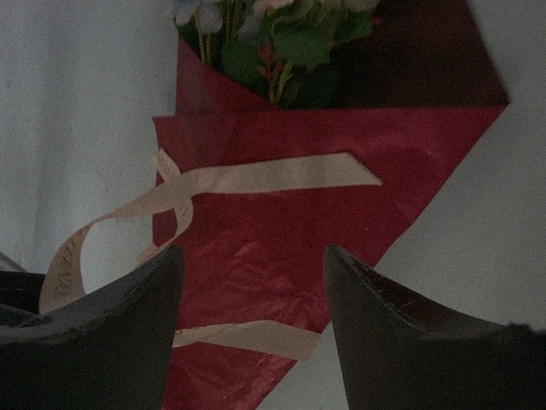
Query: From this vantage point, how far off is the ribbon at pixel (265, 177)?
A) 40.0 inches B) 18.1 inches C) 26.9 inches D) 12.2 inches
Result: D
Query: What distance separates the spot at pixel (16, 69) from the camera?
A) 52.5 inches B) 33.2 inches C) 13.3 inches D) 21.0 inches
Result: D
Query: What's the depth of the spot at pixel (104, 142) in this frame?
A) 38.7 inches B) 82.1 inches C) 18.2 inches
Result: C
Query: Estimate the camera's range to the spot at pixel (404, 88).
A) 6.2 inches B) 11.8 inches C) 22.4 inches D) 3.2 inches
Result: B
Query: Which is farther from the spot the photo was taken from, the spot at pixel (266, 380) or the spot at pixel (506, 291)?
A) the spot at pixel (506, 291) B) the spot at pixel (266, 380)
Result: B
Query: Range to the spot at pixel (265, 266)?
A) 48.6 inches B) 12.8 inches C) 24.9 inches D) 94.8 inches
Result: B
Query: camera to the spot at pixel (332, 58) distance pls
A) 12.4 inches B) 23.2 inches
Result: A
